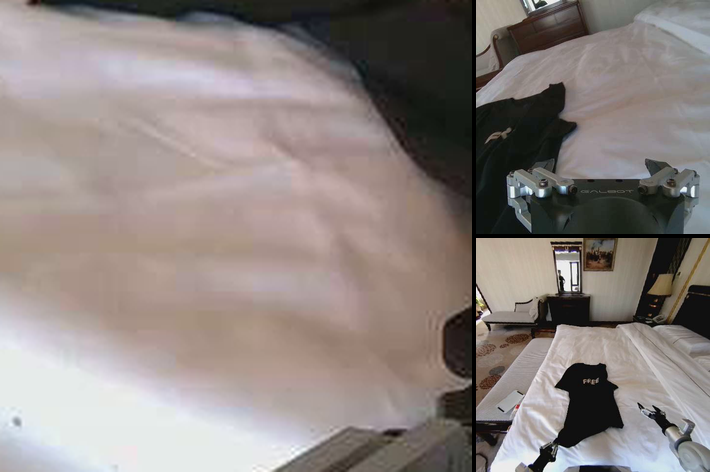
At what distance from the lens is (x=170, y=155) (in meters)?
0.359

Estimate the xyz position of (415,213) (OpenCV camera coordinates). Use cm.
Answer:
(6.2, -0.8, 32.6)

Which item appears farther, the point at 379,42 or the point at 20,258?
the point at 379,42

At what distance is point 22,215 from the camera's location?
0.324 meters

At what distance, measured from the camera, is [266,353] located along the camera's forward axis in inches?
10.55

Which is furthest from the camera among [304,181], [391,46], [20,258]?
[391,46]

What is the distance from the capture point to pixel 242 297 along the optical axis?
0.946 ft

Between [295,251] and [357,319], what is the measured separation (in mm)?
38

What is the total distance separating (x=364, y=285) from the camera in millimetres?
292

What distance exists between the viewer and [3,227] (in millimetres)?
319

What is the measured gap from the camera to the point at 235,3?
18.04 inches

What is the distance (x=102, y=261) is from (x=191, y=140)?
0.080 meters

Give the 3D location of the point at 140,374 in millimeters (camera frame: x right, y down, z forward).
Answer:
(-24, 36, 263)

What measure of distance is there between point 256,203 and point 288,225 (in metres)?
0.017

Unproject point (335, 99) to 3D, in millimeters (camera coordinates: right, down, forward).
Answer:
(42, -57, 399)

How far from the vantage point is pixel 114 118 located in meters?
0.381

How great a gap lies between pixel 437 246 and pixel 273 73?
14.1 centimetres

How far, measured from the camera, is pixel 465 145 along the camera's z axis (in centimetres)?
34.7

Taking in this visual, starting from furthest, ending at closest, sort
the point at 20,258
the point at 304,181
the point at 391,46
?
the point at 391,46
the point at 304,181
the point at 20,258

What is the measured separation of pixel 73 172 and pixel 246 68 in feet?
0.352

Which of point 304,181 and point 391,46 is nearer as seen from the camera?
point 304,181

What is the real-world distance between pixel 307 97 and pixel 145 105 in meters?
0.065
